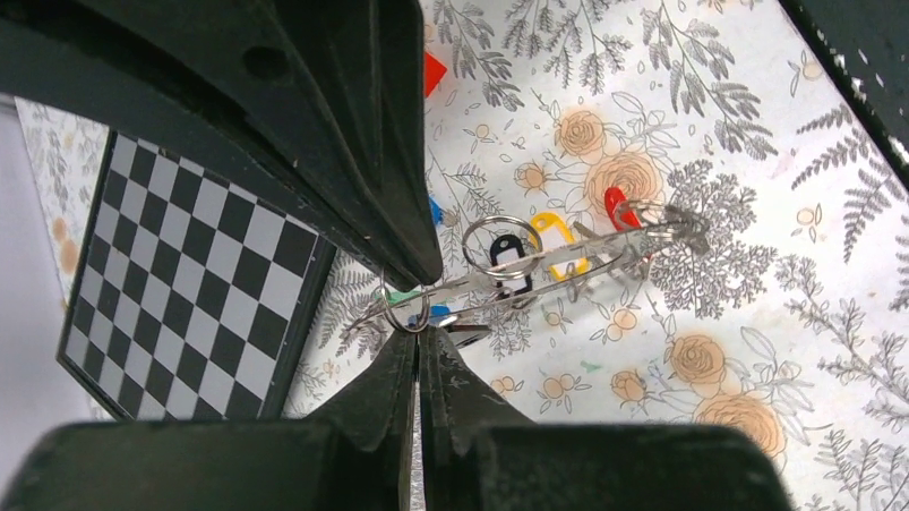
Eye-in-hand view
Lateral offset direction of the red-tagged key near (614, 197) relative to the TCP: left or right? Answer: Right
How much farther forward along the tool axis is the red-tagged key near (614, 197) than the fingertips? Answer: About 13.8 centimetres
